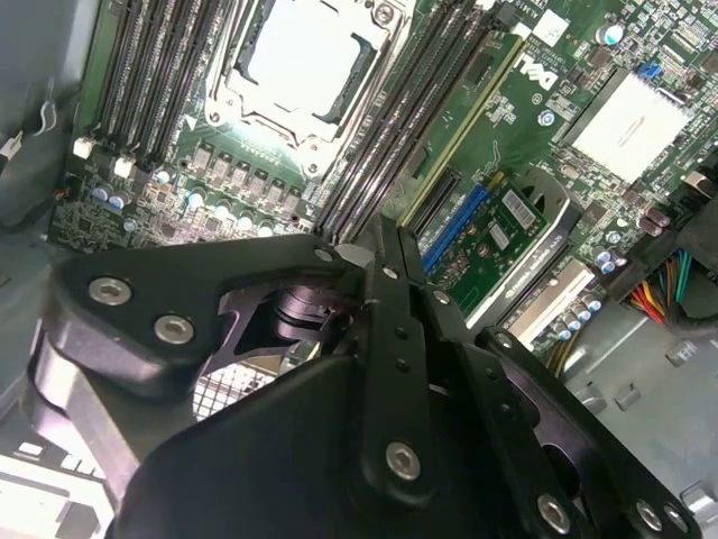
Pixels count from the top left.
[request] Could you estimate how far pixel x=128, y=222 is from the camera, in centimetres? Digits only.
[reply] 25.5
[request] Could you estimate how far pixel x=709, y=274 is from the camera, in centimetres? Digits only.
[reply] 23.3
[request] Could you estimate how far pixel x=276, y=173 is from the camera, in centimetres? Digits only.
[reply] 24.2
